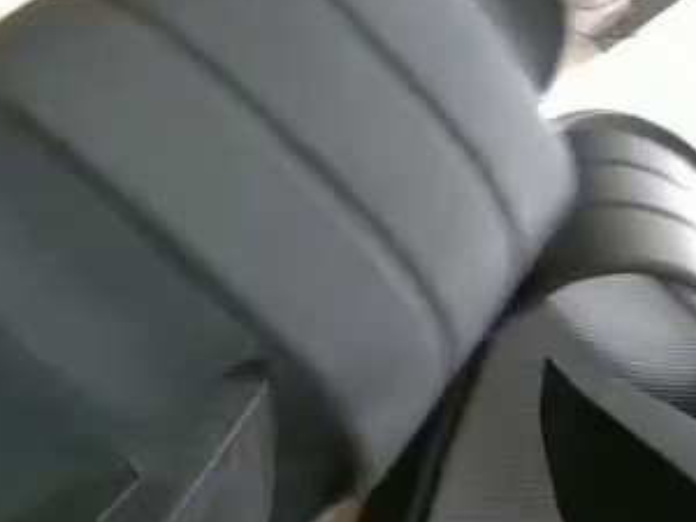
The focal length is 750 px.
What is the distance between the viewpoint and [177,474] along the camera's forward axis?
70 millimetres

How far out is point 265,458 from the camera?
0.322 feet

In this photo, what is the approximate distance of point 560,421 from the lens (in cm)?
9.9

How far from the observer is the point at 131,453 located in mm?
75

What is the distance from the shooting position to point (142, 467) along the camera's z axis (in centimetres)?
7.2
